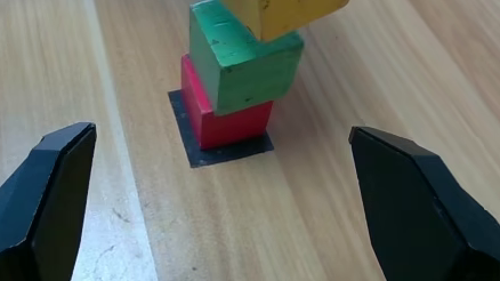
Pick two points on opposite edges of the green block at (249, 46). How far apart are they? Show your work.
Physical size: about 5.4 cm
Endpoints: (193, 64), (298, 32)
Size in the image = sqrt((298 - 193)^2 + (64 - 32)^2) = 110 px
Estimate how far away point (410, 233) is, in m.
0.097
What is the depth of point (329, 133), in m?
0.265
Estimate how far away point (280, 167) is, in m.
0.253
